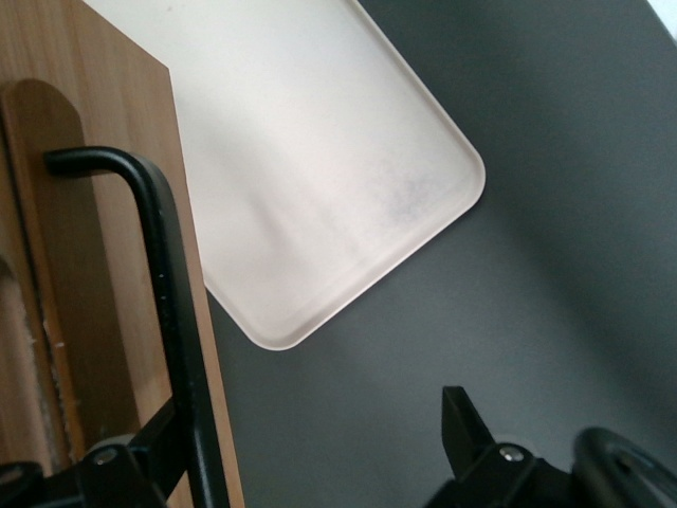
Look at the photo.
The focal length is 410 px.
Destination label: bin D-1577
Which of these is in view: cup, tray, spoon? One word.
Tray
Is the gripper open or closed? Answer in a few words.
It is open
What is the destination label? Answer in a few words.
Bin D-1577
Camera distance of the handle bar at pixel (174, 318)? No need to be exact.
about 117 millimeters
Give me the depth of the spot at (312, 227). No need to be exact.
about 380 millimeters
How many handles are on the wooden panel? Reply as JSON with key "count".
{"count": 1}
